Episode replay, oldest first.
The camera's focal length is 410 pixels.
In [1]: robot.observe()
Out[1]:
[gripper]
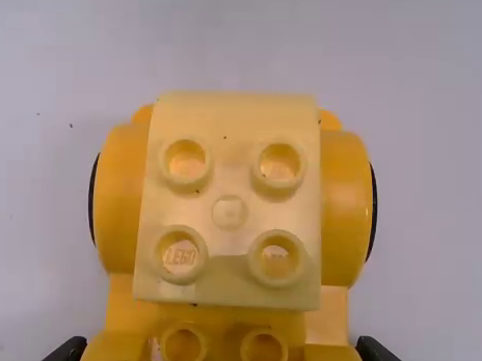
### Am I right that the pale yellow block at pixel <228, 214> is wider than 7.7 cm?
no

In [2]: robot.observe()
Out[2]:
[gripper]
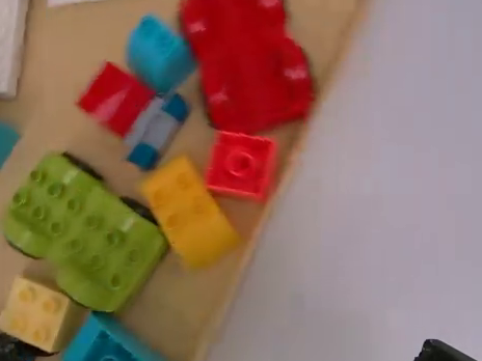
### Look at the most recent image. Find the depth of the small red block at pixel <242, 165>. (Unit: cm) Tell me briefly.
The small red block at pixel <242, 165> is at a depth of 21.4 cm.

